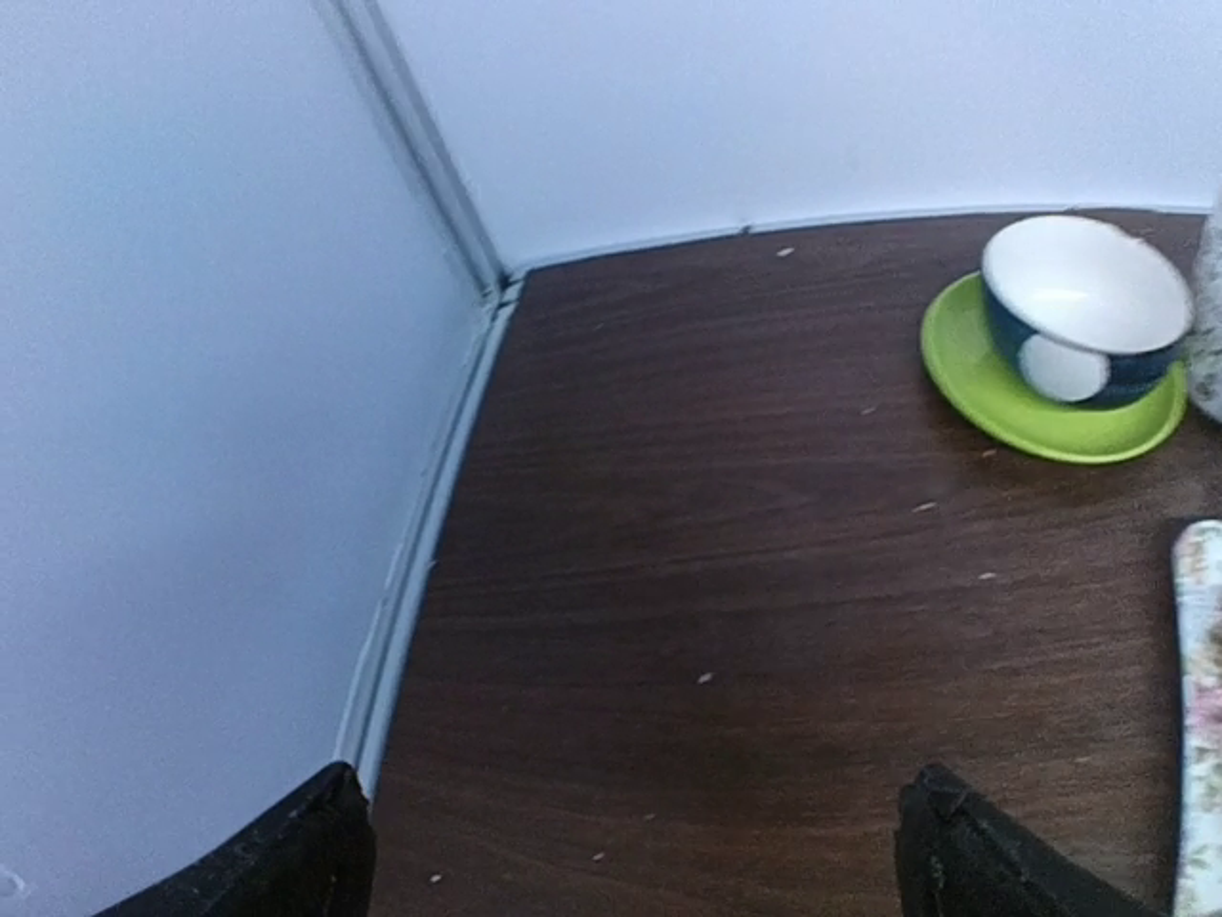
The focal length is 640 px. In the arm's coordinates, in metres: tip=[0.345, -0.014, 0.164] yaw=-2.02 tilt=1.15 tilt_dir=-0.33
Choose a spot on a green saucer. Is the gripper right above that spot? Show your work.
Green saucer: at (974, 377)
Going straight down, the gripper lands at: (737, 880)
Error right in the picture ≈ 0.149 m
Error up in the picture ≈ 0.216 m
Picture right, in the arm's axes = (cos(yaw), sin(yaw)) = (cos(-2.02), sin(-2.02)) = (-0.434, -0.901)
Picture up, in the arm's axes = (-sin(yaw), cos(yaw)) = (0.901, -0.434)
Move = error right × picture right + error up × picture up = 0.149 × (-0.434, -0.901) + 0.216 × (0.901, -0.434) = (0.130, -0.228) m
Goal = tip + move = (0.345, -0.014) + (0.130, -0.228) = (0.475, -0.242) m
Distance to move = √(0.130² + (-0.228)²) = 0.262 m
Lined up (within 0.02 m)? 0.262 ≥ 0.02, so no
